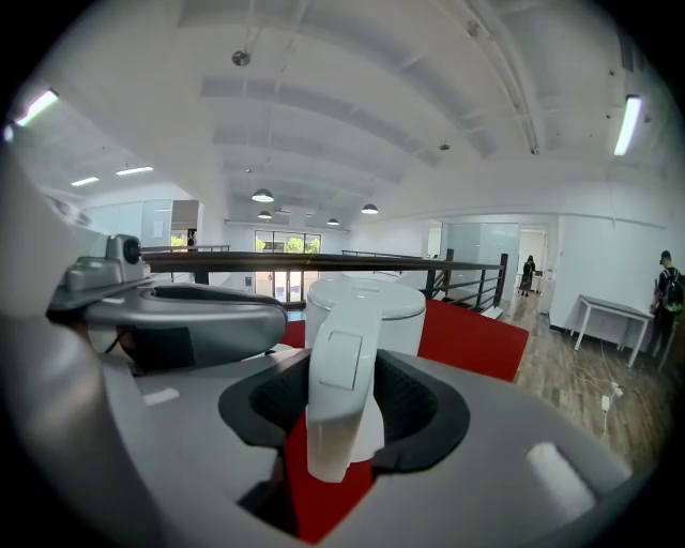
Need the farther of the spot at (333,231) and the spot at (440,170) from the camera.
The spot at (333,231).
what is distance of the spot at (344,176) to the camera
About 16.3 ft.
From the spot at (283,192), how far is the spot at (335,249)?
About 12.2 ft.
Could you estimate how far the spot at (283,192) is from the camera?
About 18.8 ft.
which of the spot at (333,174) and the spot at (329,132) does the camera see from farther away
The spot at (333,174).
